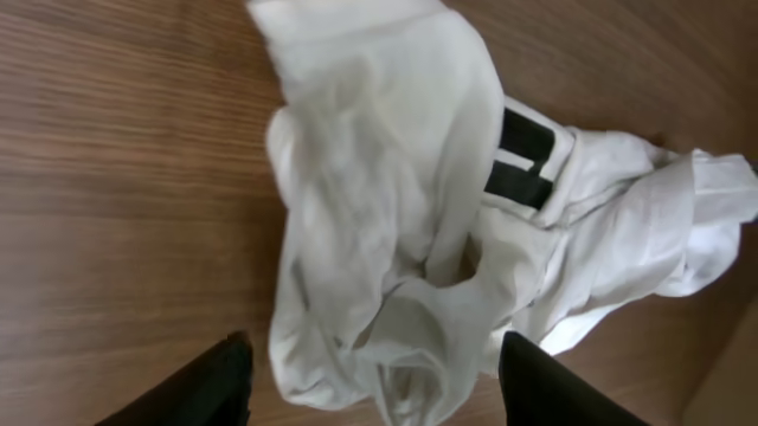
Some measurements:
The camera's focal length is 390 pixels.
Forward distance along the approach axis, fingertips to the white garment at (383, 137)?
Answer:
0.106 m.
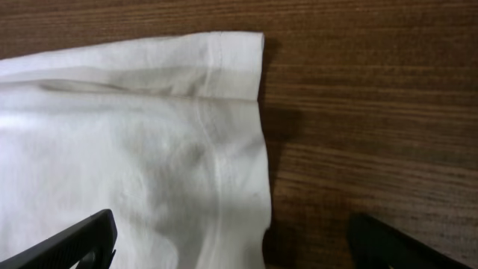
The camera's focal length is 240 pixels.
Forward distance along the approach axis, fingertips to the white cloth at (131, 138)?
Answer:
0.041 m.
